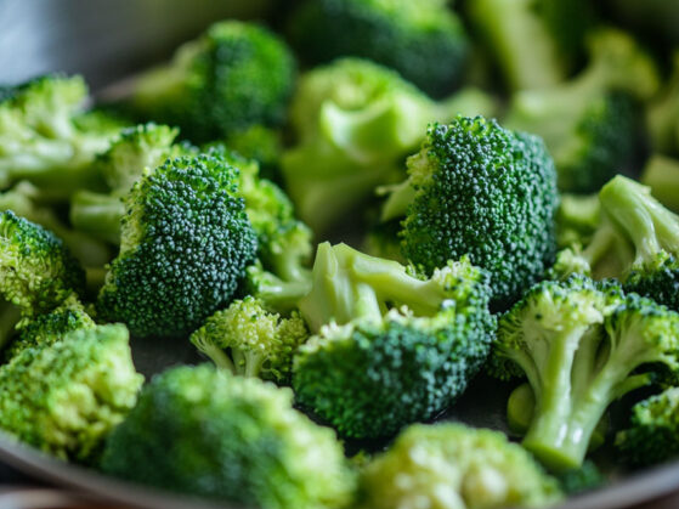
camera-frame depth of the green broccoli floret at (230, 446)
About 28.1 cm
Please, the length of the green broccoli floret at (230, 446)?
About 4.8 cm
